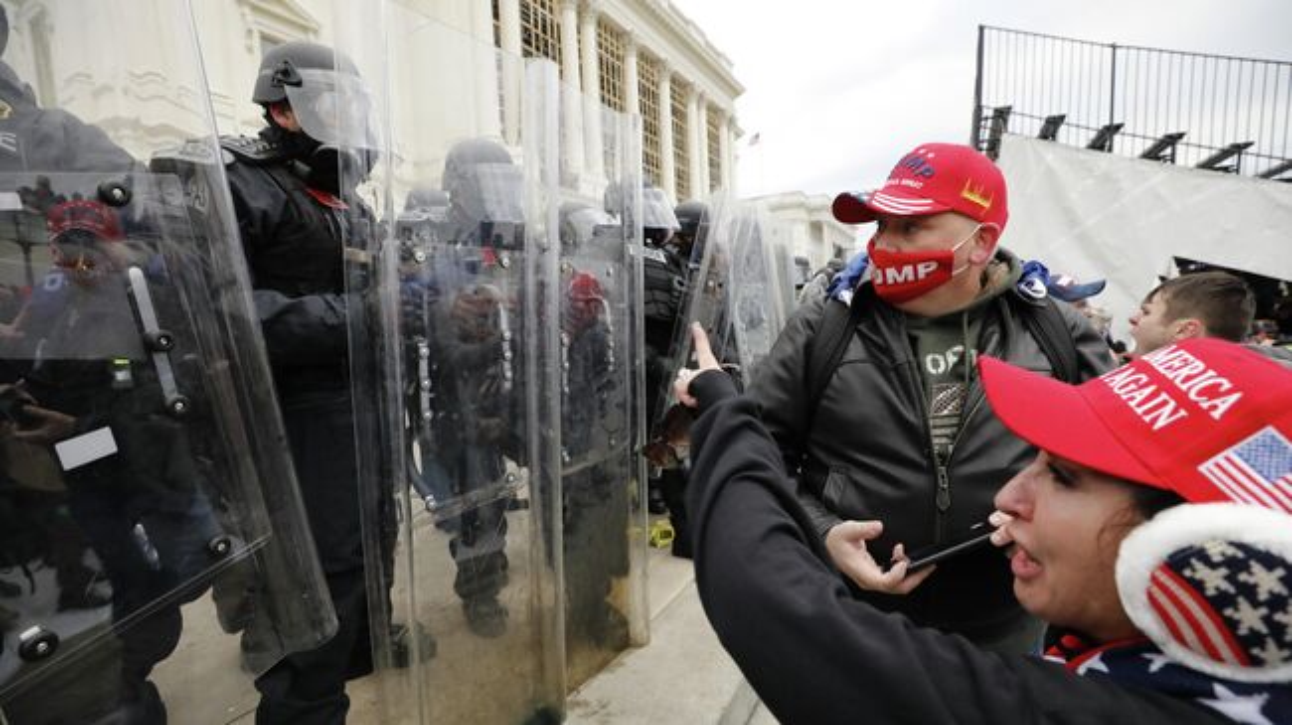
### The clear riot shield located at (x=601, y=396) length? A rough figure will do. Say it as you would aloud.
One hundred forty-eight centimetres.

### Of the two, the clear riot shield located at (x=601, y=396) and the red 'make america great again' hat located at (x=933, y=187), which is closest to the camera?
The red 'make america great again' hat.

